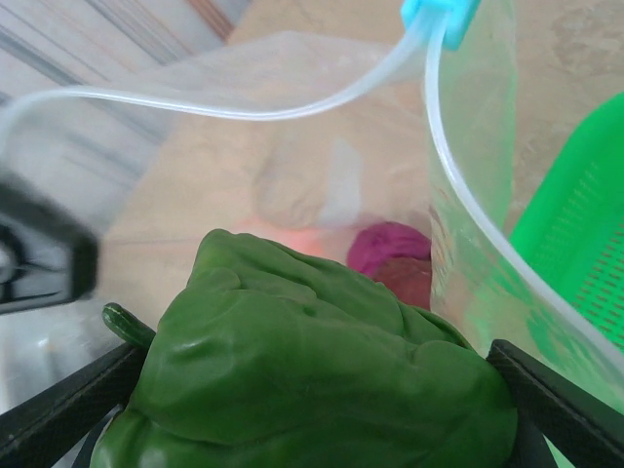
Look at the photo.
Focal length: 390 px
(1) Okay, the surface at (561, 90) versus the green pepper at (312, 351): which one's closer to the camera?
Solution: green pepper at (312, 351)
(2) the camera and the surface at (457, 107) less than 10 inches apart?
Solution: no
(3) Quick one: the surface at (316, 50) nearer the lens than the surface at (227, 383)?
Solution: no
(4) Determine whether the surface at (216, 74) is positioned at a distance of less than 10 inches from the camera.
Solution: no
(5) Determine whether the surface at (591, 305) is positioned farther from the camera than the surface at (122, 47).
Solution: no
